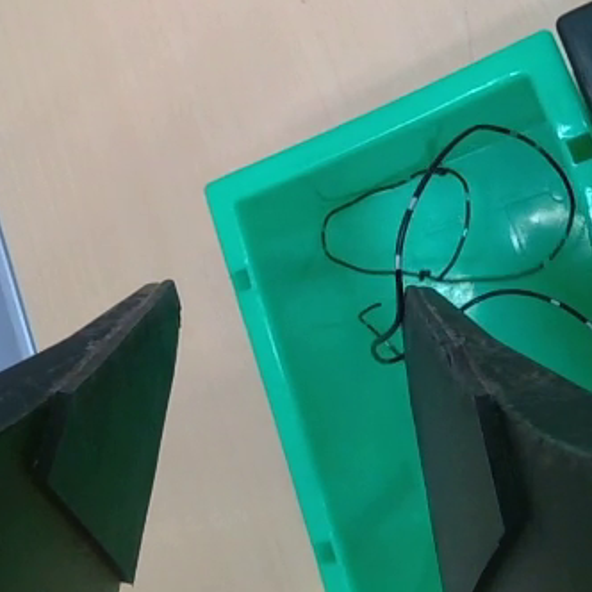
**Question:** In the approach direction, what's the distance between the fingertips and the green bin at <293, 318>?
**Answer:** 1.8 inches.

